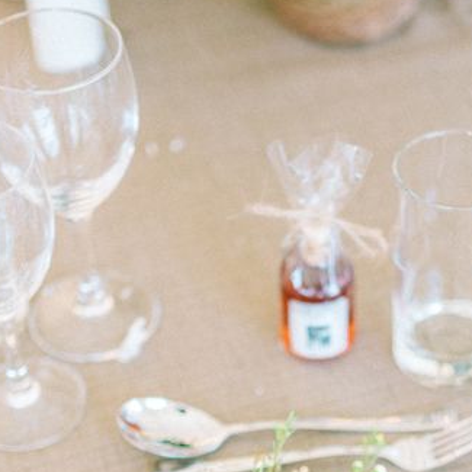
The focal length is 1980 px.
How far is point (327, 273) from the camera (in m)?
1.009
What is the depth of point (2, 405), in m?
0.997
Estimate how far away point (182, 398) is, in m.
1.009
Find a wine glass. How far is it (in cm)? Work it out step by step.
Position in the image: (74, 160)
Opposite edges: (45, 12), (106, 357)
Span in pixels = sqrt((106 - 45)**2 + (357 - 12)**2) = 350 px
True span ~ 18.0 cm
Depth = focal length * true span / span in pixels = 1980 * 18.0 / 350 = 101.8 cm
